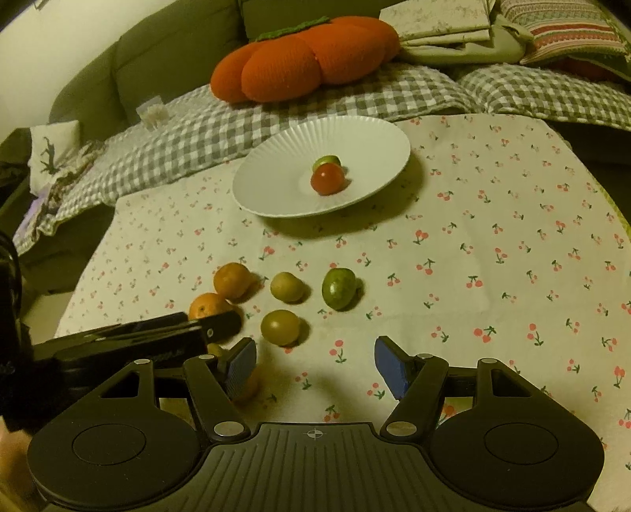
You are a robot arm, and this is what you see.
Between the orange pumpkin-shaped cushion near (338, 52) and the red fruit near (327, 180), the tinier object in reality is the red fruit.
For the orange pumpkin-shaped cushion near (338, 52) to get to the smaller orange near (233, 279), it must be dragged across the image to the left.
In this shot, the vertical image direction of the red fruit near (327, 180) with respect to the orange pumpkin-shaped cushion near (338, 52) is down.
